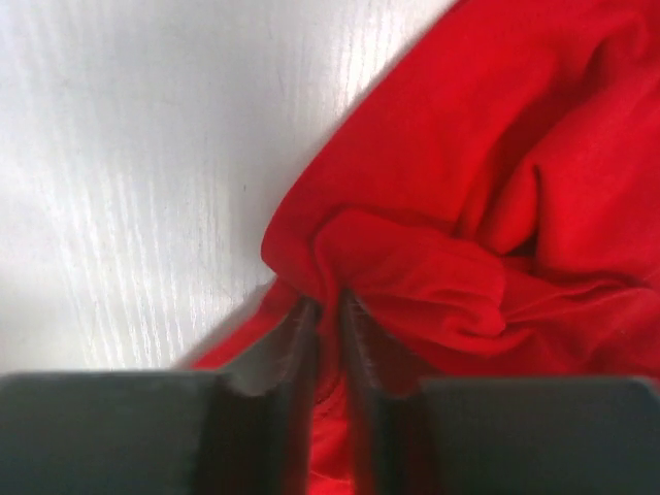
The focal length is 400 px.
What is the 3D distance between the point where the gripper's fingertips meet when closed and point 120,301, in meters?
0.08

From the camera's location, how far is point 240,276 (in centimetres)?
15.2

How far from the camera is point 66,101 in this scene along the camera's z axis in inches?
4.54

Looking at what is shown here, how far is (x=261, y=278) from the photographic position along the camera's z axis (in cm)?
15.3

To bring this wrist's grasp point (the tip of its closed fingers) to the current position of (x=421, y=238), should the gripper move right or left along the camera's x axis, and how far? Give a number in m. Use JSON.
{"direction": "right", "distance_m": 0.031}

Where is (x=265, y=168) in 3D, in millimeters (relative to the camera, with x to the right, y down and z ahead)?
(-23, -27, 134)

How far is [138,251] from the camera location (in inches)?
5.55

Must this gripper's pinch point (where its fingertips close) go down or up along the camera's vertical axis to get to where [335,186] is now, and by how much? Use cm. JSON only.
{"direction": "up", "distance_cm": 3.9}

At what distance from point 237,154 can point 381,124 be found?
0.05 meters

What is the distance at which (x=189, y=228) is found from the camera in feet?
0.46

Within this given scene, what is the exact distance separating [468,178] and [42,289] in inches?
6.11

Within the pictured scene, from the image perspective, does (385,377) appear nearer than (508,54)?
Yes

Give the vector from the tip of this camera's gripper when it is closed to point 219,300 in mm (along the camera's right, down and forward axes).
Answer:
(-43, 2, 6)

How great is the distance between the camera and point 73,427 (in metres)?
0.03

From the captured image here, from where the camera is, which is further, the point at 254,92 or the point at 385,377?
the point at 254,92

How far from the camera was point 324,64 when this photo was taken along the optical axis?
12.1cm

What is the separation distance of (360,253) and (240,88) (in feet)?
0.21

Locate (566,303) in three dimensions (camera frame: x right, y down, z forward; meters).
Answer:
(0.088, 0.021, 0.153)

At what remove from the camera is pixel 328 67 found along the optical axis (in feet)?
0.40

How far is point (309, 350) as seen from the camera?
0.11 metres

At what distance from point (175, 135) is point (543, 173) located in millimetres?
118

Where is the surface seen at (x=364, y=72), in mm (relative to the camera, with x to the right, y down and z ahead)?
(9, -54, 124)

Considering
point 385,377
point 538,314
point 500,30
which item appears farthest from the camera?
point 538,314

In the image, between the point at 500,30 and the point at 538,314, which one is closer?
the point at 500,30

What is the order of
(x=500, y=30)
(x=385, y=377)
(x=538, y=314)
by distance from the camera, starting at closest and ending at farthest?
(x=385, y=377) < (x=500, y=30) < (x=538, y=314)

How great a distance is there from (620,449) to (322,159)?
0.375ft

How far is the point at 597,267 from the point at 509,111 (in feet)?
0.22
